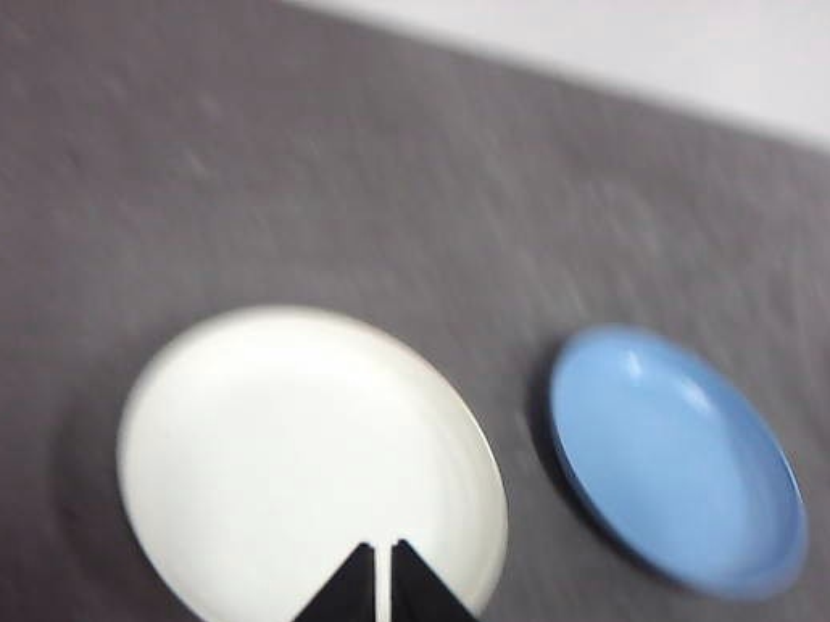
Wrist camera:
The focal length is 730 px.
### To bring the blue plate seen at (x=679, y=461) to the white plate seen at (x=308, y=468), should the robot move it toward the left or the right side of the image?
left

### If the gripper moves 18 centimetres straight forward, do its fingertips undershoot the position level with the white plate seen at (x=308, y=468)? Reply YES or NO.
YES

